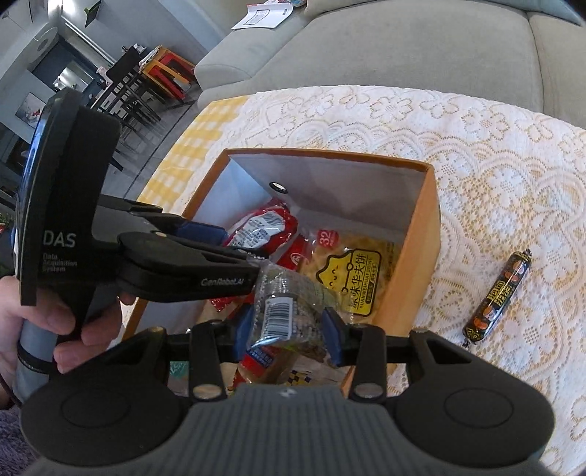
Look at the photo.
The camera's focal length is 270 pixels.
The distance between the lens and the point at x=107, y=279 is 4.5 inches.
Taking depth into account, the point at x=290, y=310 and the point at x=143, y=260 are 2.9 inches apart.
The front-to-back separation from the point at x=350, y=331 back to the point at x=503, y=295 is 2.6 inches.
